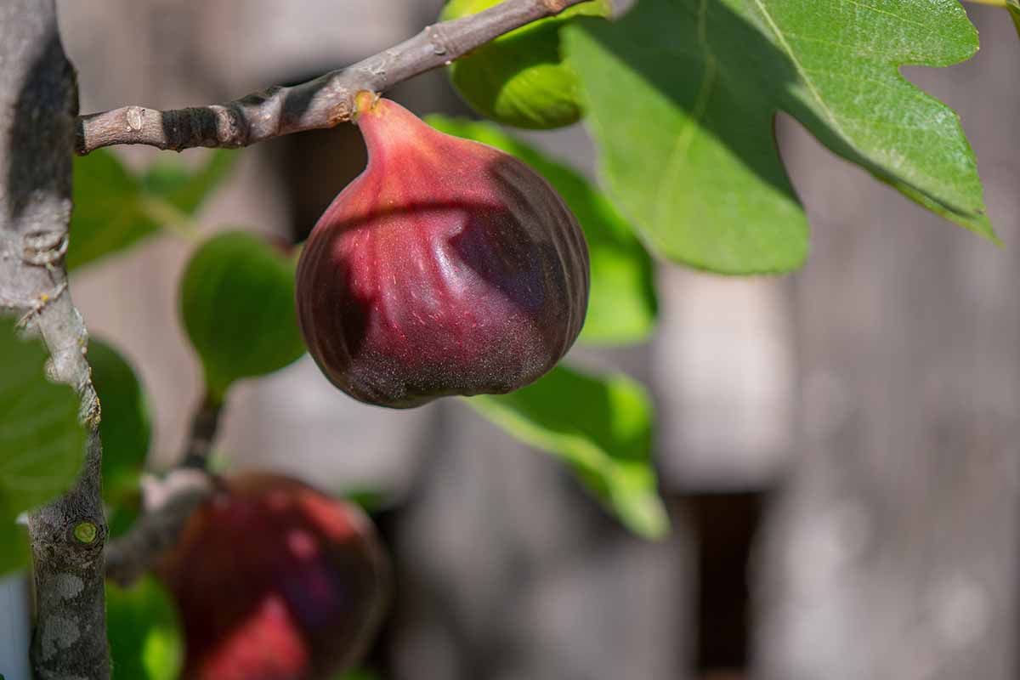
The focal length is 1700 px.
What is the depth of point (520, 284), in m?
0.289
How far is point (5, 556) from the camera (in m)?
0.230
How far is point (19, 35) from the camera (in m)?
0.246
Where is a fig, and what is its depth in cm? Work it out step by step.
Position in the image: (440, 269)
Opposite edges: (327, 208), (572, 342)
Size in pixels = sqrt((572 - 327)^2 + (342 - 208)^2) = 279 px
Physical size: about 4.8 cm
Distance = focal length * physical size / size in pixels = 1700 * 4.8 / 279 = 29.2 cm
